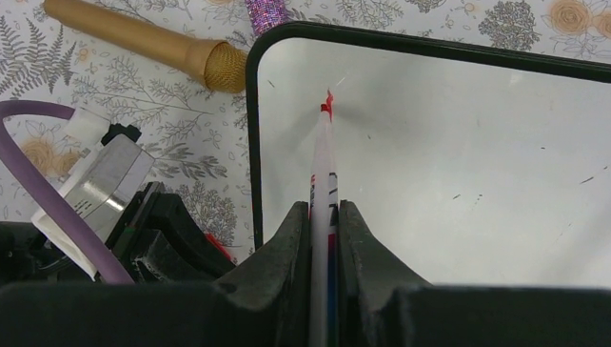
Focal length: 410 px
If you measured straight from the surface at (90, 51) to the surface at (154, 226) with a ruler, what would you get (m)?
about 0.280 meters
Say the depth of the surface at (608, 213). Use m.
about 0.186 meters
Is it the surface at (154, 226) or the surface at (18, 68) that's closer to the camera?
the surface at (154, 226)
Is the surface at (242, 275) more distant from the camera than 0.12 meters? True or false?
false
